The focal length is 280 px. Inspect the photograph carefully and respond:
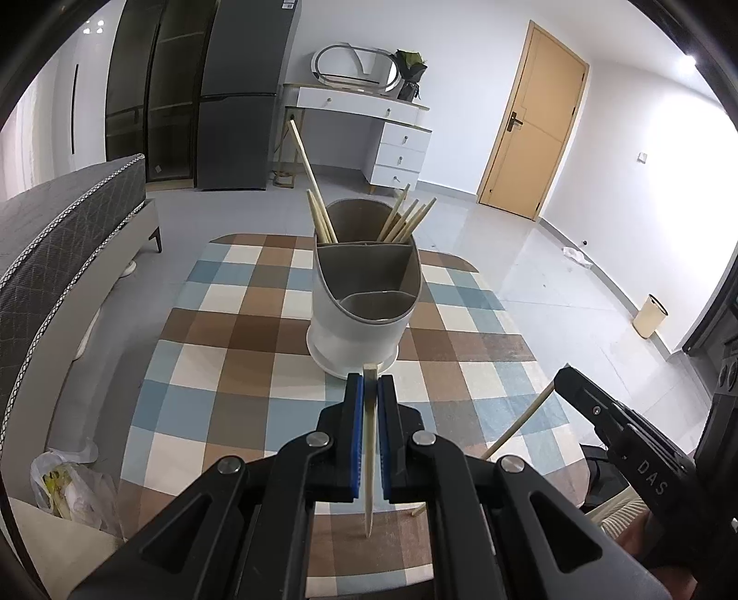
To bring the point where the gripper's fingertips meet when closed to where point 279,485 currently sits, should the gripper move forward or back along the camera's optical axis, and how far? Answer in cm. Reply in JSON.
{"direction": "back", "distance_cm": 7.3}

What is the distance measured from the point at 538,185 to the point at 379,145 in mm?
1975

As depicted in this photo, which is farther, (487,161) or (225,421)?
(487,161)

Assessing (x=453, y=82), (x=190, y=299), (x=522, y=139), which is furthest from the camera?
(x=522, y=139)

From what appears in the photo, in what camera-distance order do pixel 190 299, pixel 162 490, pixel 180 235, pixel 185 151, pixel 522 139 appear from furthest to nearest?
pixel 522 139, pixel 185 151, pixel 180 235, pixel 190 299, pixel 162 490

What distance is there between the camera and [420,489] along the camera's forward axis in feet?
0.211

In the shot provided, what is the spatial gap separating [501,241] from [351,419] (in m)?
2.078

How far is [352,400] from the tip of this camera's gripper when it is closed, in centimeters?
3.3

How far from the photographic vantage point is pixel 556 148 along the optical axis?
6.954ft

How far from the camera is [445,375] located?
364 mm

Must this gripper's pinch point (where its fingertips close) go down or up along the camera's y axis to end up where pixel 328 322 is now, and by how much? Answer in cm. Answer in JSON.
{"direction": "up", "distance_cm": 2.7}

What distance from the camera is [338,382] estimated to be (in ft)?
1.058

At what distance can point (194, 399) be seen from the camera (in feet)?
0.848

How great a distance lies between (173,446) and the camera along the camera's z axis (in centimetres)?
21.3

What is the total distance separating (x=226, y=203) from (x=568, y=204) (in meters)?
3.121

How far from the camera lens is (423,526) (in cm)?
21.2

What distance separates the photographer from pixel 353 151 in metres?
2.008

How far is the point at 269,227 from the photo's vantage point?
1264 millimetres

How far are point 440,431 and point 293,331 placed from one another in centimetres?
22.3

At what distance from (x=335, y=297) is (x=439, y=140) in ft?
7.728

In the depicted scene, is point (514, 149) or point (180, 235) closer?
point (180, 235)

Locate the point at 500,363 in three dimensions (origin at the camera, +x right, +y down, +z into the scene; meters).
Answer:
(0.204, 0.076, 0.400)

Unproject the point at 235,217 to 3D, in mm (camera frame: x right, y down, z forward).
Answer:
(-684, -499, 1288)

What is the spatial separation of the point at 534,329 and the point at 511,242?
104.5 centimetres

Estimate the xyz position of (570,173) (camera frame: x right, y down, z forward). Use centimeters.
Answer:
(216.1, -150.6, 218.5)

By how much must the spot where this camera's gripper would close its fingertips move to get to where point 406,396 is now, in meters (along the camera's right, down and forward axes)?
(0.045, 0.062, 0.196)

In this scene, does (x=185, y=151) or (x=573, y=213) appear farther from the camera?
(x=573, y=213)
